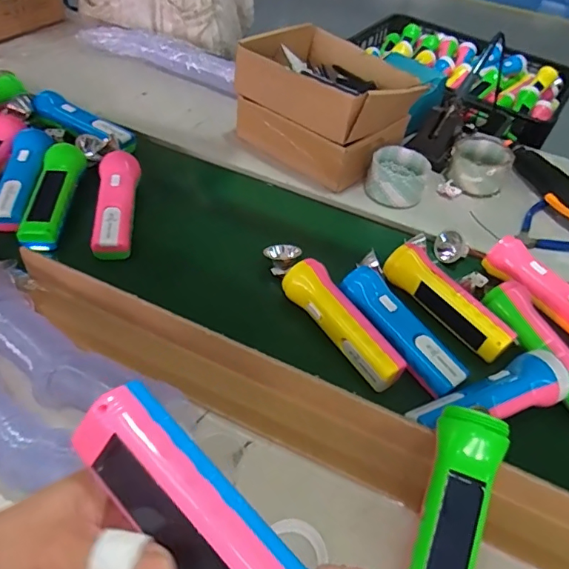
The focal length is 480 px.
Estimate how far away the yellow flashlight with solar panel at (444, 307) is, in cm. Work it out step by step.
Edges: (392, 252), (506, 348)
Physical size: about 16.6 cm
Size in pixels = sqrt((506 - 392)^2 + (348 - 252)^2) = 149 px
Distance from the camera = focal length * physical size / size in pixels = 480 * 16.6 / 149 = 53.5 cm
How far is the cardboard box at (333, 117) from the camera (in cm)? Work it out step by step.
Edges: (236, 50), (403, 139)
Physical size: about 28.6 cm
Size in pixels = sqrt((403 - 236)^2 + (139 - 50)^2) = 189 px
Distance from the camera = focal length * physical size / size in pixels = 480 * 28.6 / 189 = 72.6 cm
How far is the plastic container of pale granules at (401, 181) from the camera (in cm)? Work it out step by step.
Edges: (407, 148), (386, 207)
Physical size: about 9.0 cm
Size in pixels = sqrt((407 - 386)^2 + (207 - 148)^2) = 63 px
Distance from the camera = focal length * physical size / size in pixels = 480 * 9.0 / 63 = 68.6 cm
